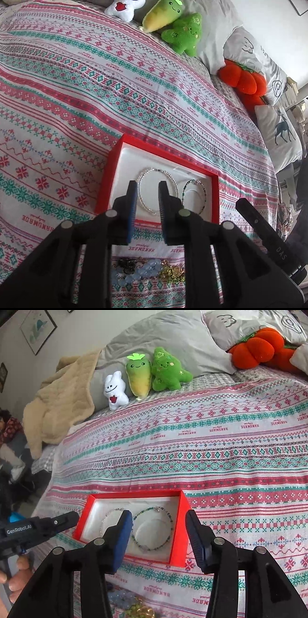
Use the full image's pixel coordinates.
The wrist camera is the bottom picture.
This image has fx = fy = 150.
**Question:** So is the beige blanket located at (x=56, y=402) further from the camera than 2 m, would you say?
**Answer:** No.

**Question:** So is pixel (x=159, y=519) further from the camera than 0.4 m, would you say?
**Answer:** No.

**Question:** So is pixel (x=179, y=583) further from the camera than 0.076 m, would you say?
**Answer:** Yes.

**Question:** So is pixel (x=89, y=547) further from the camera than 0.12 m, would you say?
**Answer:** No.

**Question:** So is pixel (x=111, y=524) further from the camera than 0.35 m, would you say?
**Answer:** No.

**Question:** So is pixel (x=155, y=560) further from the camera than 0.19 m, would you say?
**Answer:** No.

